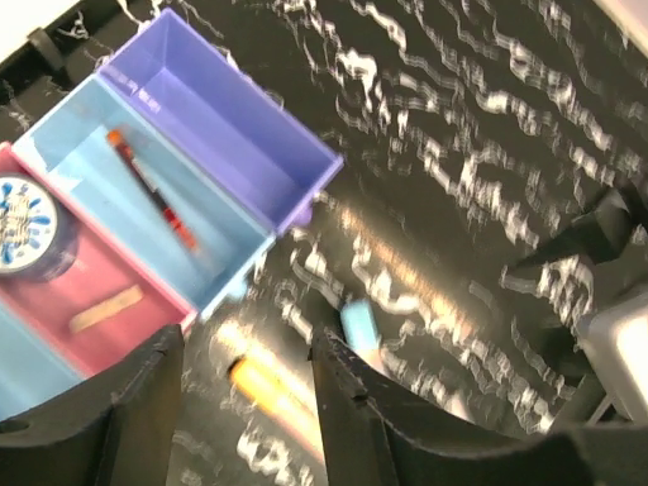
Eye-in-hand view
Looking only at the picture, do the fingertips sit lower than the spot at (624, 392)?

No.

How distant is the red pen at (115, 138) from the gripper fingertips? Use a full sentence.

The distance separating the red pen from the fingertips is 295 mm.

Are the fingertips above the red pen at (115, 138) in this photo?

No.

